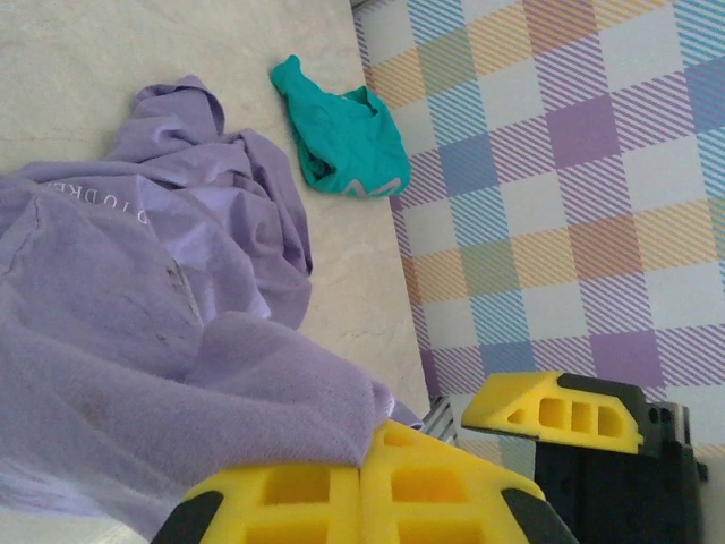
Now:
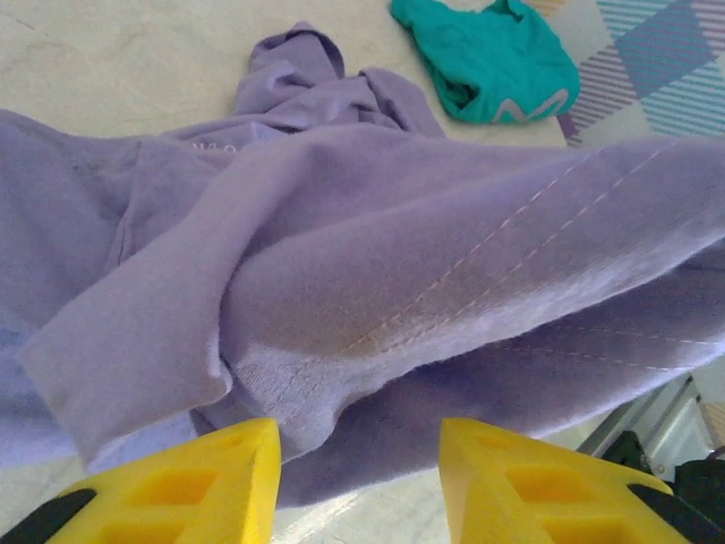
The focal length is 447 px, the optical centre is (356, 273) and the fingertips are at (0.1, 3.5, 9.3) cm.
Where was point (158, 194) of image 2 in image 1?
[48, 254]
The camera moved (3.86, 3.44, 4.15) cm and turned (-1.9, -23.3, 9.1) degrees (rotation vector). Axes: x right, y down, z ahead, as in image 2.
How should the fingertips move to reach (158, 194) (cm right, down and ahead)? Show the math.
In image 1: (48, 254)
Lens distortion: small
Corrected for the turn = (48, 254) rotated by (1.9, 23.3, -9.1) degrees = (266, 271)
Disparity in x = 266 - 158 = 108 px
Pixels from centre = 266 - 356 = -90 px
Depth = (focal length * move right - pixels from centre * move ahead) / disparity = (447 * 3.86 - (-90) * 4.15) / 108 = (1725.42 - (-373.5)) / 108 = 2098.92 / 108 = 19.4 cm
Right of the camera = (x - centre x) * depth / focal length = (158 - 356) * 19.4 / 447 = -8.6 cm
Down from the camera = (y - centre y) * depth / focal length = (194 - 273) * 19.4 / 447 = -3.4 cm
Offset = (right, down, depth) - fingertips = (-8.6, -3.4, 19.4) - (0.1, 3.5, 9.3) = (-8.7, -6.9, 10.1) cm
Would closing now pinch that exact spot? no
